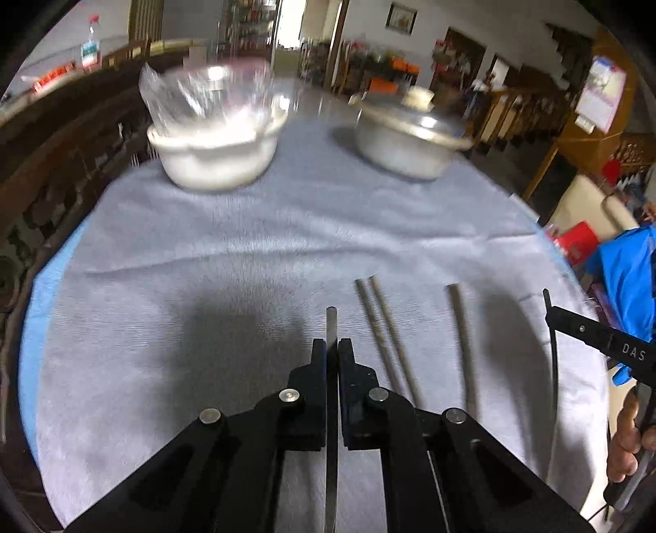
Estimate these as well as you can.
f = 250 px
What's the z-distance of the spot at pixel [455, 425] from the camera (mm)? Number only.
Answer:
61
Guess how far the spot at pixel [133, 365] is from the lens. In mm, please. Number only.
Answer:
146
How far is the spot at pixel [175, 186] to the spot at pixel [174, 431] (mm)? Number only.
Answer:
294
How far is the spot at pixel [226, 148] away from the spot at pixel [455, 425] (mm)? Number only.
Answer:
286
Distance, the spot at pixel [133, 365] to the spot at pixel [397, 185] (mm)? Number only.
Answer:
400
